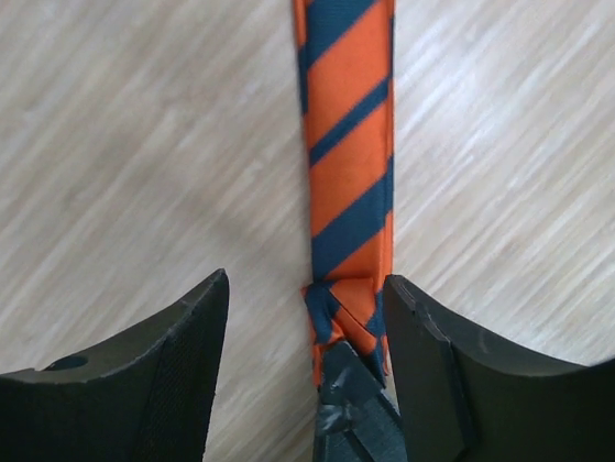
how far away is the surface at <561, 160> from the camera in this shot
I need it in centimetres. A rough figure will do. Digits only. 21
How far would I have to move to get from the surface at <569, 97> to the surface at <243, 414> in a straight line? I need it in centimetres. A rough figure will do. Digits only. 23
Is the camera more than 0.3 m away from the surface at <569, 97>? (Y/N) N
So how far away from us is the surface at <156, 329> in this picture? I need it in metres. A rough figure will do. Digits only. 0.09
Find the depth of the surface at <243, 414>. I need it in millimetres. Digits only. 230
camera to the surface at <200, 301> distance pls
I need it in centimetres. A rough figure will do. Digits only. 11
